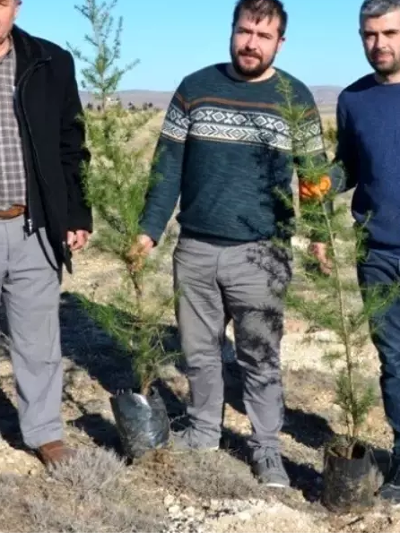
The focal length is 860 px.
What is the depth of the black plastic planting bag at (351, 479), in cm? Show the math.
Opposite edges: (346, 437), (346, 513)
Real span ~ 33.8 cm
Span in pixels = 513 - 437 = 76 px
Depth = focal length * real span / span in pixels = 860 * 33.8 / 76 = 382.5 cm
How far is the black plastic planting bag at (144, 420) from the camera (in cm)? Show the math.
Opposite edges: (123, 390), (143, 455)
Real span ~ 33.2 cm
Span in pixels = sqrt((143 - 123)**2 + (455 - 390)**2) = 68 px
Depth = focal length * real span / span in pixels = 860 * 33.2 / 68 = 419.9 cm
